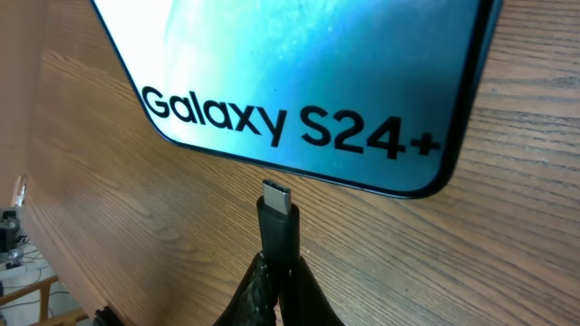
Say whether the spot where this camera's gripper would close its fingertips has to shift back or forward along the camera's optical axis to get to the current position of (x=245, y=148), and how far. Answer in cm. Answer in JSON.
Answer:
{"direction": "back", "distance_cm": 2.9}

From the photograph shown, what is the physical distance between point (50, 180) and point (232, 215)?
0.494 metres

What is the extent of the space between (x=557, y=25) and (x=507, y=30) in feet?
0.086

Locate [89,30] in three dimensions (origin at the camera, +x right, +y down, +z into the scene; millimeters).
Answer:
(-343, -227, 503)

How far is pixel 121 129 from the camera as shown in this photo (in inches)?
17.90

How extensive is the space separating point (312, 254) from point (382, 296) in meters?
0.072

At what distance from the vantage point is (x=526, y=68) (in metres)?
0.198

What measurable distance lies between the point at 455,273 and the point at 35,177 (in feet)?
2.604

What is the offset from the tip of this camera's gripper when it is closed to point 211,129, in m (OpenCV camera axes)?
(-0.017, -0.042, -0.028)

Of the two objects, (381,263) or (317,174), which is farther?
(381,263)

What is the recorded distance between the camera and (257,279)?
0.073 metres

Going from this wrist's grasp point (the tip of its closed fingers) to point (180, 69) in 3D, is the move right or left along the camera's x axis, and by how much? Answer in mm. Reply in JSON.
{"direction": "left", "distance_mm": 21}

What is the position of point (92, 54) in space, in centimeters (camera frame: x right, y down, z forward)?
(-33.2, -18.3, 49.7)

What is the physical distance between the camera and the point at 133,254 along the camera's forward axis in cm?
44.7

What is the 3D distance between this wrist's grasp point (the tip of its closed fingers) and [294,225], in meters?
0.020

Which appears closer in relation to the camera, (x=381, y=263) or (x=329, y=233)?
(x=381, y=263)

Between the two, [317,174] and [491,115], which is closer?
[317,174]

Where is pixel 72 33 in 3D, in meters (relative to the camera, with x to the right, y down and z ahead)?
(-0.393, -0.234, 0.533)

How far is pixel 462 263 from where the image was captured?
22.0 centimetres

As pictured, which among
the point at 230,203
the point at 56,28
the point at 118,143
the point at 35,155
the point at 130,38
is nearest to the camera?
the point at 130,38

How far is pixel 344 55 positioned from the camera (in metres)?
0.045

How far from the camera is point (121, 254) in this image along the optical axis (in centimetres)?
46.3

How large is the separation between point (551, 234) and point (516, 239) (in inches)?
0.77

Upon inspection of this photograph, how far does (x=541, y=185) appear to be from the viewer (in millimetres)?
195

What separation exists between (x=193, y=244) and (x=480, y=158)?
0.326 metres

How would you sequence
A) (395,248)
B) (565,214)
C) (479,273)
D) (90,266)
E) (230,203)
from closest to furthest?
1. (565,214)
2. (479,273)
3. (395,248)
4. (230,203)
5. (90,266)

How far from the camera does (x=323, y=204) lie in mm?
280
